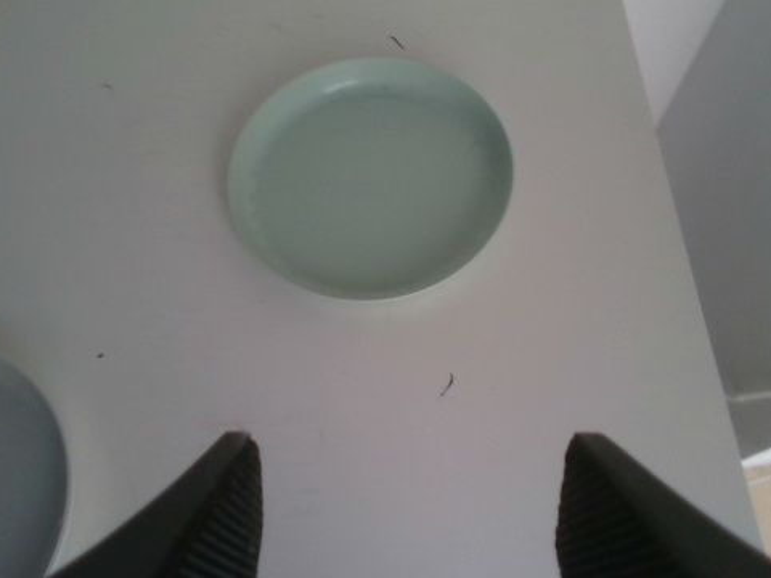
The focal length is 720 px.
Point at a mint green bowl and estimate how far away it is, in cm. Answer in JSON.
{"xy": [373, 166], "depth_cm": 48.9}
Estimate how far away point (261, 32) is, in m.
0.543
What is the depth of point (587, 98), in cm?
50.3
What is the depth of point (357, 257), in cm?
46.3
